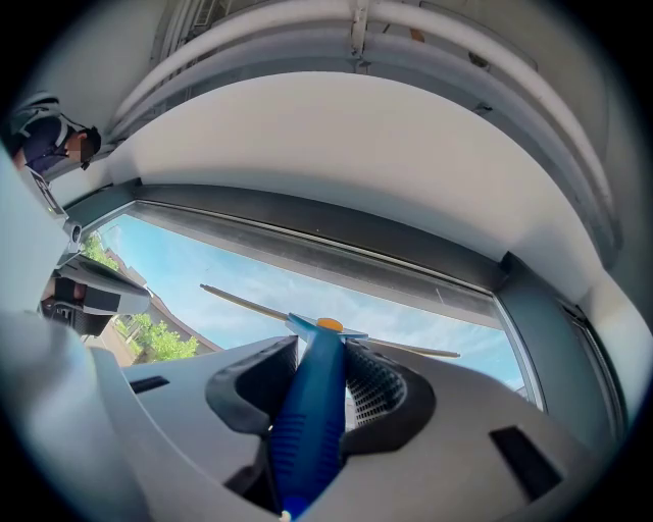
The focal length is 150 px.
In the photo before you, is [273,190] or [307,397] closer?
[307,397]

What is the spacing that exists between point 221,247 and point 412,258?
586mm

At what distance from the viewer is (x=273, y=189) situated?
1.182ft

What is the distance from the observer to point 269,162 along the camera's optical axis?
0.32m

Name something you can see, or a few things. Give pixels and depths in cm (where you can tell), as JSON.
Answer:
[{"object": "white soffit", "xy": [337, 143], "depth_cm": 26.5}, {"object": "blade", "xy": [255, 303]}, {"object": "handle", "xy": [311, 428]}]

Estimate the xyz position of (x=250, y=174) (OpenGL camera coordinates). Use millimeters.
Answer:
(-188, 237, -349)

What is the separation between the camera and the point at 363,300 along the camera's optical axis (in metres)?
0.44

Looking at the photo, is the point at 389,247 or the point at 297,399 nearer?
the point at 297,399

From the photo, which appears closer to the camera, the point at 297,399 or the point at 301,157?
the point at 297,399

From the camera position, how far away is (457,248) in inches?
12.12

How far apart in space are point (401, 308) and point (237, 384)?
1.509 ft

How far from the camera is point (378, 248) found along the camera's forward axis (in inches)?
13.09

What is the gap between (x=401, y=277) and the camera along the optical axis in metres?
0.35

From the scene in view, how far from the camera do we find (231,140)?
299mm

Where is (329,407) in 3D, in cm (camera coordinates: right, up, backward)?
(0.3, -6.9, -6.0)

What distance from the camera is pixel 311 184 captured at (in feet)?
1.08

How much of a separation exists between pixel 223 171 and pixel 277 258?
29.9cm

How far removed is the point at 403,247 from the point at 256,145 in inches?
16.60
